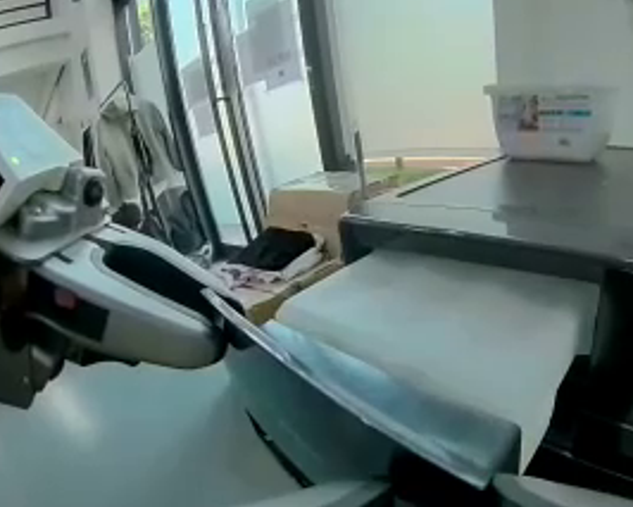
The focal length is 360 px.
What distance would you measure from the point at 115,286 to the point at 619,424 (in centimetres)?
27.5

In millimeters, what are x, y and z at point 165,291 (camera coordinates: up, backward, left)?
(-23, -249, 102)

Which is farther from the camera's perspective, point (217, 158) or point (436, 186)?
point (217, 158)

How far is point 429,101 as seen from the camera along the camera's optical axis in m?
1.31

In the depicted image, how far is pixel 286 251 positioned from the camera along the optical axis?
1.29 meters

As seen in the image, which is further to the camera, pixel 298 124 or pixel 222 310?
pixel 298 124

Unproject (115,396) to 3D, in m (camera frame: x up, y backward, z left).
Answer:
(-0.261, -0.686, 0.410)

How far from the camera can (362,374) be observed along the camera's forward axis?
0.436ft

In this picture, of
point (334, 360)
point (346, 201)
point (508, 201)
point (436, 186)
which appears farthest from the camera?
point (346, 201)

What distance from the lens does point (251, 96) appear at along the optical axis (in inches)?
85.07

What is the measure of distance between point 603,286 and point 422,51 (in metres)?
1.40

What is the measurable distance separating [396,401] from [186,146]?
3.10 meters

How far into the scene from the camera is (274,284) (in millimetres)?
1145

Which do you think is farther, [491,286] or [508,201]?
[508,201]

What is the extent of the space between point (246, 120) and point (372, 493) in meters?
2.40

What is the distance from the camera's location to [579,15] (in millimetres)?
638

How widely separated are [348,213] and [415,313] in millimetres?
127

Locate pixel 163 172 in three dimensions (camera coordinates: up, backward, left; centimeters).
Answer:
(62.8, -291.0, 120.3)

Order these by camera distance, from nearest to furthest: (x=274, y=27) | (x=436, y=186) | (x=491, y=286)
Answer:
(x=491, y=286) → (x=436, y=186) → (x=274, y=27)

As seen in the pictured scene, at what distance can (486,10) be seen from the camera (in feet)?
3.35

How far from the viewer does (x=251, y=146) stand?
91.49 inches

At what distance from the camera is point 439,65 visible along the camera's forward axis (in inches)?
48.39

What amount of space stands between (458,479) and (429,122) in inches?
57.04
